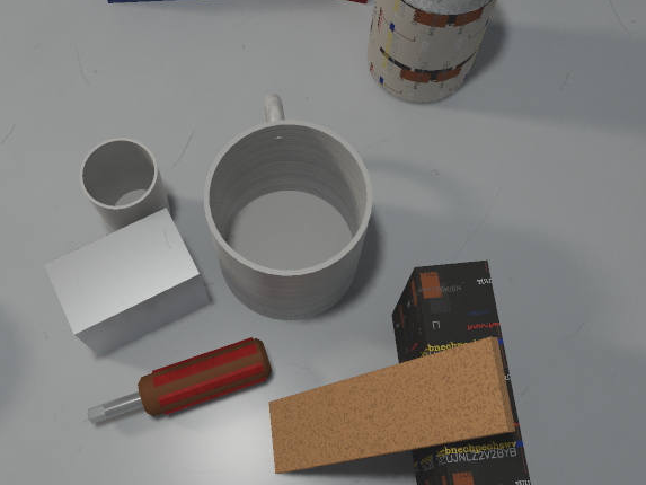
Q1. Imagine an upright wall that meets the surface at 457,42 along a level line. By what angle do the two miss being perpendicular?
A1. approx. 90°

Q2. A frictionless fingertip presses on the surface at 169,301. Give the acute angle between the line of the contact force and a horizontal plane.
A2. approx. 0°

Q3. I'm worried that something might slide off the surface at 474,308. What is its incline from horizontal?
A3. approx. 0°

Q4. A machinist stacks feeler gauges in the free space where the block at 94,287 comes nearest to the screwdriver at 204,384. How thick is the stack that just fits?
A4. approx. 1 inch

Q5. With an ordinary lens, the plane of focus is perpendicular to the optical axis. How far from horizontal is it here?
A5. approx. 20°

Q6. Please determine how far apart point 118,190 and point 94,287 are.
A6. approx. 4 inches

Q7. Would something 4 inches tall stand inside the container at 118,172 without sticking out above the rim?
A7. nope

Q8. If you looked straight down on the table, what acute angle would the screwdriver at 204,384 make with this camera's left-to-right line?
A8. approx. 20°

